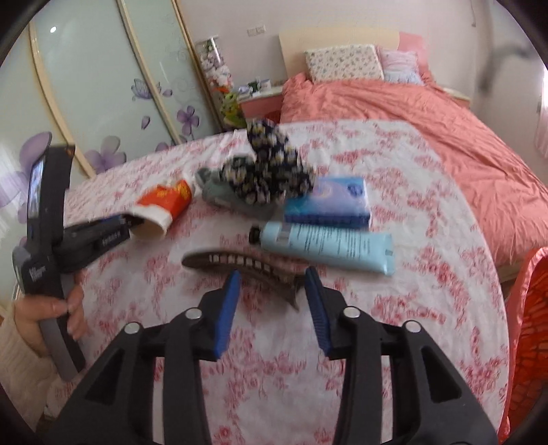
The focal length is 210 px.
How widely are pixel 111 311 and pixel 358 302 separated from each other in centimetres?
23.8

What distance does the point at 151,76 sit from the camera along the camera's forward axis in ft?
3.55

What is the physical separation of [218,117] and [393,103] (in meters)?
1.82

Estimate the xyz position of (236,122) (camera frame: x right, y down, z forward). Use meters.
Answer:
(-0.369, -1.057, 1.983)

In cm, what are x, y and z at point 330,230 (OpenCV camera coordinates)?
(4.5, 0.5, 15.9)

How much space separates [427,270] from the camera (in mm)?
128

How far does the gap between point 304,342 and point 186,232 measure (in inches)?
6.38

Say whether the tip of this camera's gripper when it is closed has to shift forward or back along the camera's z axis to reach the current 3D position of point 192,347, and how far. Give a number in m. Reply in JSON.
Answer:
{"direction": "back", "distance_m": 0.070}

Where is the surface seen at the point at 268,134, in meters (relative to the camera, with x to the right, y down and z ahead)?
(-0.003, -0.068, 0.150)

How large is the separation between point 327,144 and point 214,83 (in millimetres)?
2010

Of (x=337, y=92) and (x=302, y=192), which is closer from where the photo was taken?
(x=302, y=192)

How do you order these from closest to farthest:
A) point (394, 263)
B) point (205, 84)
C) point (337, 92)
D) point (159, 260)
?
point (394, 263), point (159, 260), point (337, 92), point (205, 84)

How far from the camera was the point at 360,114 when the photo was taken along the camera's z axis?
0.91 metres

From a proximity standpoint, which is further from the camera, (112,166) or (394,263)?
(112,166)

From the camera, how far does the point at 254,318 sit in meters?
0.14

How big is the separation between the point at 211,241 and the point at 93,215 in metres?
0.34

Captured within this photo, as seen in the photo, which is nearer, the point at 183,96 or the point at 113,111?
the point at 113,111

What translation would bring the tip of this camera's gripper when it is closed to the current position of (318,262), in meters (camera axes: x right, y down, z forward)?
(0.033, -0.009, 0.022)

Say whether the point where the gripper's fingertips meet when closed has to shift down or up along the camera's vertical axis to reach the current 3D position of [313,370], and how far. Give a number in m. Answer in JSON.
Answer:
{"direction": "down", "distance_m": 0.055}

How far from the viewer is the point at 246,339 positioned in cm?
13.0

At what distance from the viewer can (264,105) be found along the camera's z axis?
1.66m

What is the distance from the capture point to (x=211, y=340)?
6.6cm

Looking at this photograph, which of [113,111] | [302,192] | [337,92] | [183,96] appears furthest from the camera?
[183,96]

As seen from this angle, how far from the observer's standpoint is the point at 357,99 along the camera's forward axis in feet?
3.63

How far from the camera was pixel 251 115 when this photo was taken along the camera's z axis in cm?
174.7

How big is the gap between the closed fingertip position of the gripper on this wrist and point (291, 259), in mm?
41

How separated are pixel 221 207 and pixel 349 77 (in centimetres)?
181.4
